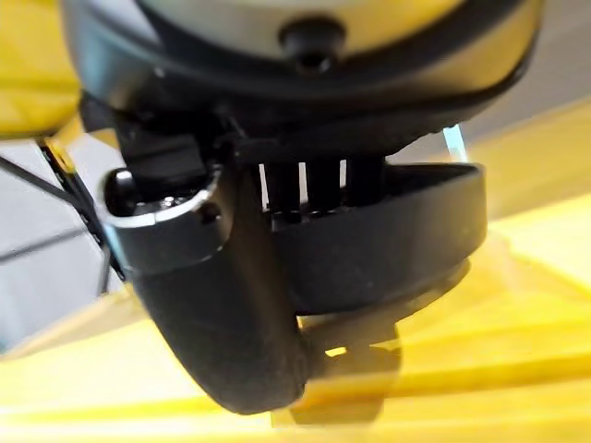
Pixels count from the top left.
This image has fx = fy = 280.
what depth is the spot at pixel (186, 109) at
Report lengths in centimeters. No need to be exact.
6cm.
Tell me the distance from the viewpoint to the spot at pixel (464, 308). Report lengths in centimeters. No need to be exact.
10cm.
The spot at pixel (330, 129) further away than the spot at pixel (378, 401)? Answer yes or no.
No.
